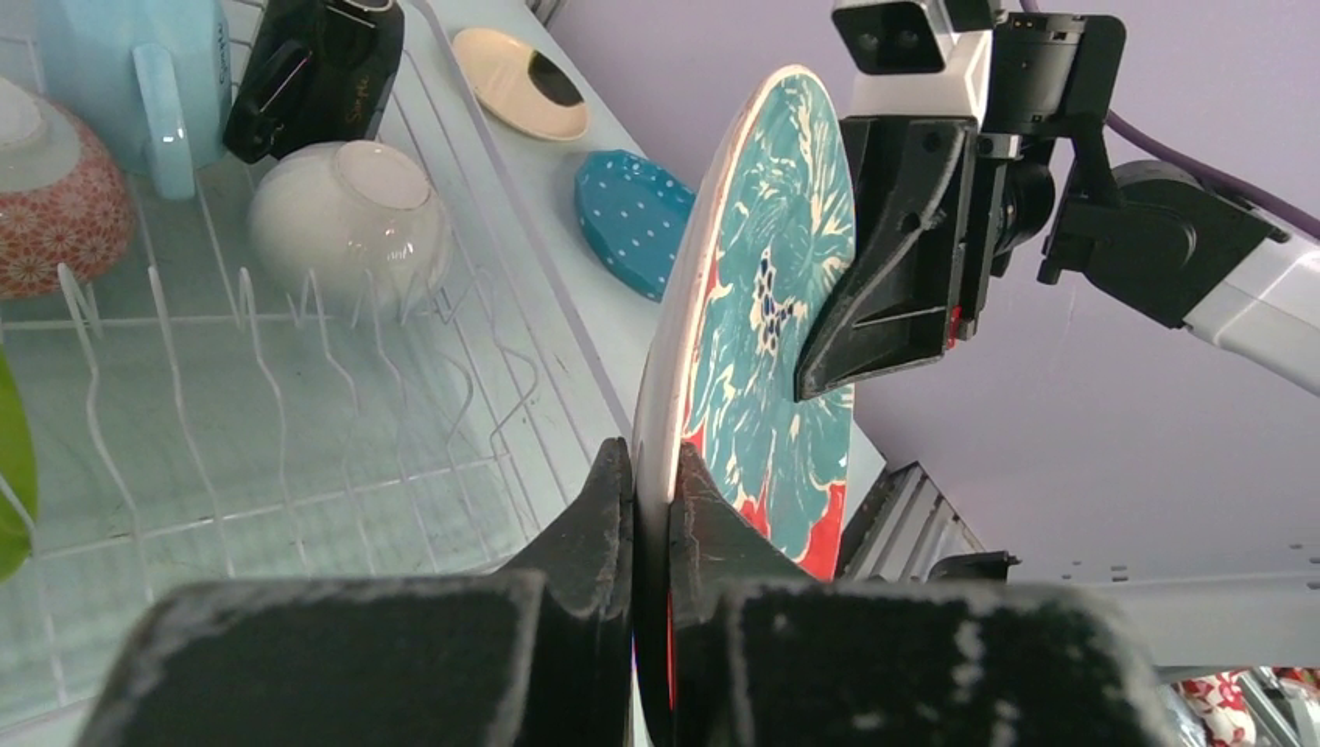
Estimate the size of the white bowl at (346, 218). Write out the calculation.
Real span ≈ 9.6 cm
Edge pixels: (352, 142), (352, 310)
Span in the image = 310 - 142 = 168 px
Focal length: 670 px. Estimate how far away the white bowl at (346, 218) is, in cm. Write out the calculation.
Depth = focal length * real span / span in the image = 670 * 9.6 / 168 = 38.3 cm
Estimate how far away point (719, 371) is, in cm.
17.8
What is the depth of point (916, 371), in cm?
75.7
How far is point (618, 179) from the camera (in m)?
0.699
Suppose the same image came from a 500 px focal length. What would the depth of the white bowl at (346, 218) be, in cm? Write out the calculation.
Depth = focal length * real span / span in the image = 500 * 9.6 / 168 = 28.6 cm
